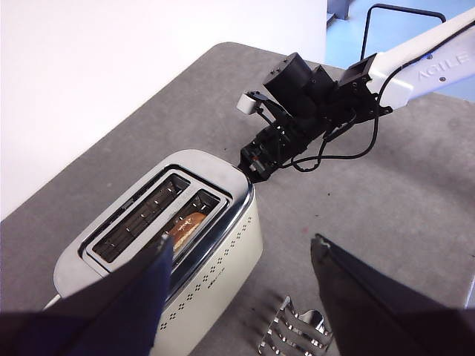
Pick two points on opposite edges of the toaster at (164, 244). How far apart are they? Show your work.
True span ≈ 21.5 cm
Edges: (110, 204), (233, 295)
Apparent span = sqrt((233 - 110)^2 + (295 - 204)^2) = 153 px
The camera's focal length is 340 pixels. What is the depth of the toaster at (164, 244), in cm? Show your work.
Depth = focal length * true span / apparent span = 340 * 21.5 / 153 = 47.8 cm
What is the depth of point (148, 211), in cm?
44.8
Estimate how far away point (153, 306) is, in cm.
10.7
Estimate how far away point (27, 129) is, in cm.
65.3
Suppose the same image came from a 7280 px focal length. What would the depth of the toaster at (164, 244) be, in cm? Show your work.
Depth = focal length * true span / apparent span = 7280 * 21.5 / 153 = 1023.0 cm
